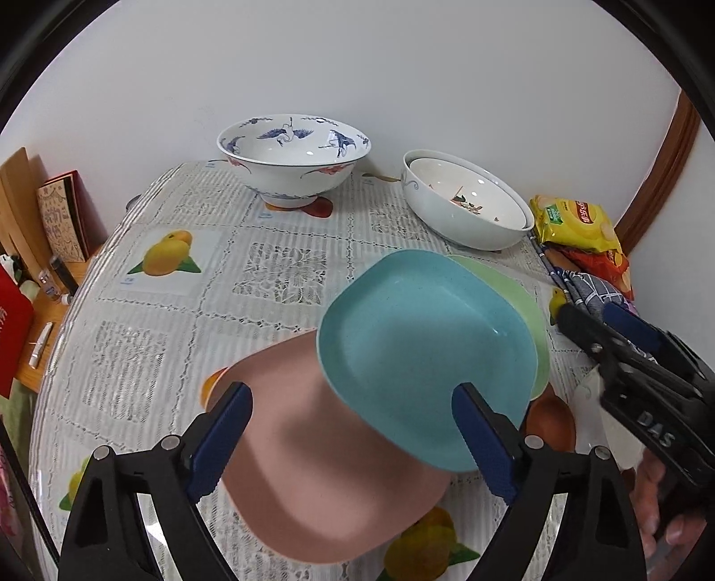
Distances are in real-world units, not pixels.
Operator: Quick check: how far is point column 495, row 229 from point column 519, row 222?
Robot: 0.095m
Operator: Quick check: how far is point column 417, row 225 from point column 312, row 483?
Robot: 0.305m
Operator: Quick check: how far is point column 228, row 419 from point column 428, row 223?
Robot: 0.293m
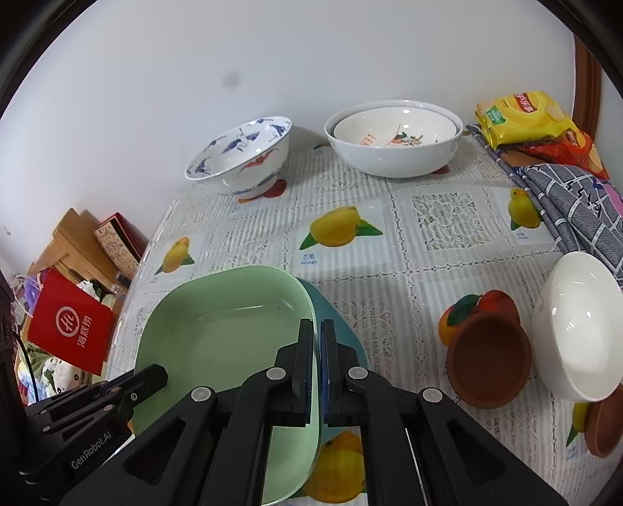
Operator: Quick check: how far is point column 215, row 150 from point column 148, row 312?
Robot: 0.289m
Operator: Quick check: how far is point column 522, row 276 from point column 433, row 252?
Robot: 0.100m
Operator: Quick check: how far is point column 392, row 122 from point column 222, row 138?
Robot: 0.295m
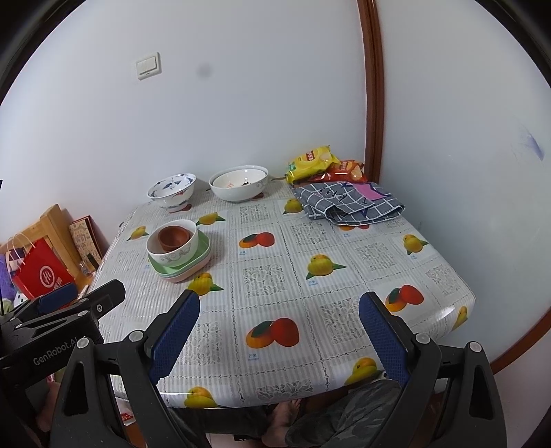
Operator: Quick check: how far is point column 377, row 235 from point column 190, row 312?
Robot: 0.471m
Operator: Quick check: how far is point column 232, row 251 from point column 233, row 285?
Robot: 0.098m
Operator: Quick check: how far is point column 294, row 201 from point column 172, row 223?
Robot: 0.345m
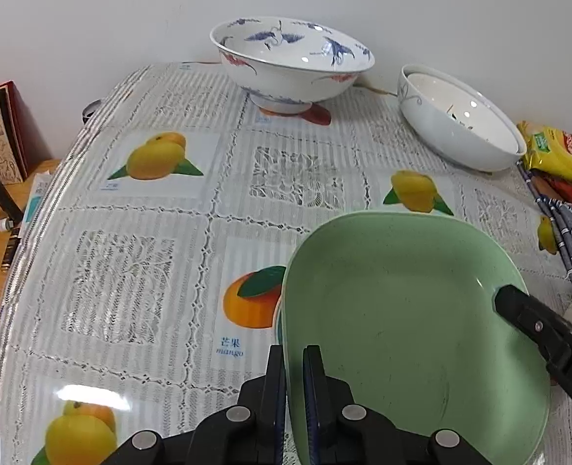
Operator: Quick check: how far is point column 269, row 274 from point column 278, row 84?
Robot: 0.176m
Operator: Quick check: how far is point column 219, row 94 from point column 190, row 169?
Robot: 0.138m
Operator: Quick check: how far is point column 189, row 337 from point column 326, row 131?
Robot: 0.247m
